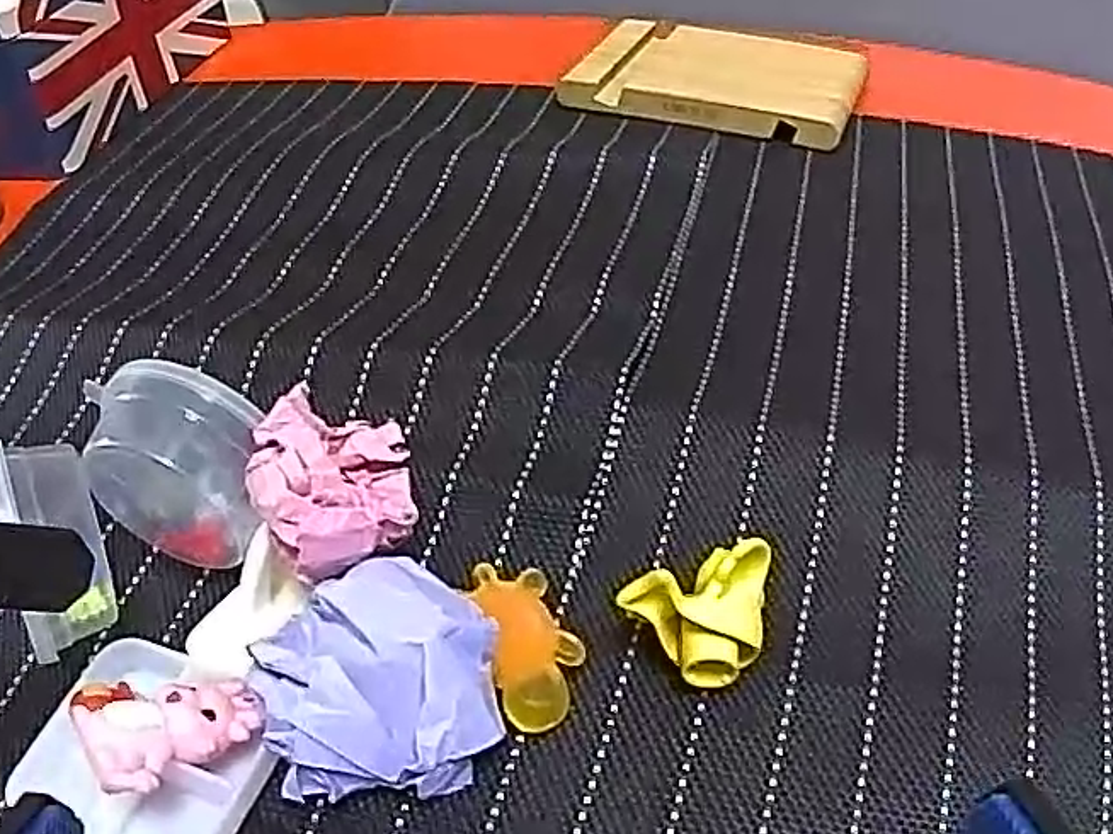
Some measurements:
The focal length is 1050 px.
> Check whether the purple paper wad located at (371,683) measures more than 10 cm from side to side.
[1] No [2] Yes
1
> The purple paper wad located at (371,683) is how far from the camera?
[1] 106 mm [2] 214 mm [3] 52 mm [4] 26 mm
2
